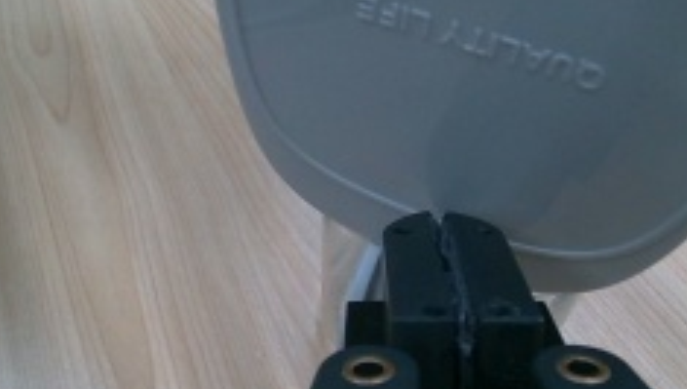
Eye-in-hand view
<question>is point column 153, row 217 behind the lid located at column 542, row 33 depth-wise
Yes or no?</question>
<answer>Yes.</answer>
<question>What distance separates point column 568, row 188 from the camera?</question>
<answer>0.091 meters.</answer>
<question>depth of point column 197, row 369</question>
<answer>0.201 meters.</answer>
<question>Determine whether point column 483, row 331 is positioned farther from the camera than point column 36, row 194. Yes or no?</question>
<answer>No.</answer>
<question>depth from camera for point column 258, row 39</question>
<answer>0.097 meters.</answer>
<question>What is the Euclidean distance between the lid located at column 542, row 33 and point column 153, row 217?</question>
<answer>0.190 meters.</answer>
